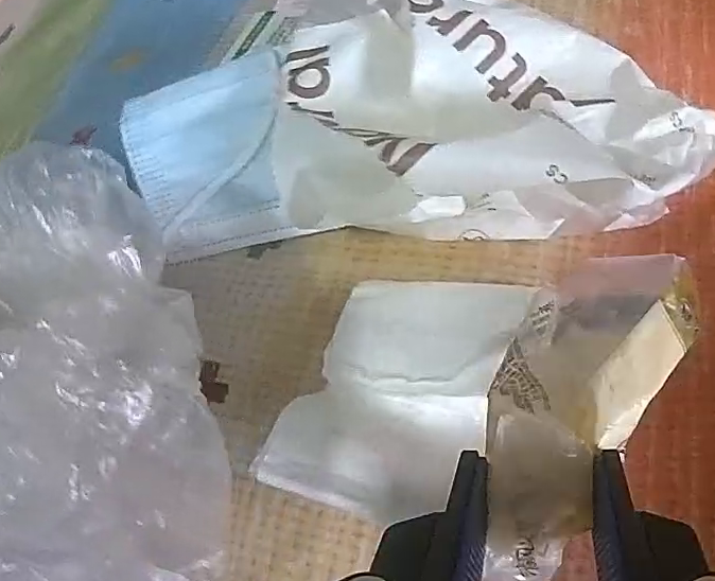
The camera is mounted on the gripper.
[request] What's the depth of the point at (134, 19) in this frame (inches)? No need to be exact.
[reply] 15 inches
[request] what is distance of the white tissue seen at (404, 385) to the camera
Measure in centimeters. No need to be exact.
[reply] 17 centimeters
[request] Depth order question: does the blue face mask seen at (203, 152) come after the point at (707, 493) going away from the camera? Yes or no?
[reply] yes
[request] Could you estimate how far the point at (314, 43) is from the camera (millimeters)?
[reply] 194 millimeters
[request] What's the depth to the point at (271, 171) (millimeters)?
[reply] 220 millimeters
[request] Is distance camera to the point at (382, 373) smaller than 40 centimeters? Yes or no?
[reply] yes
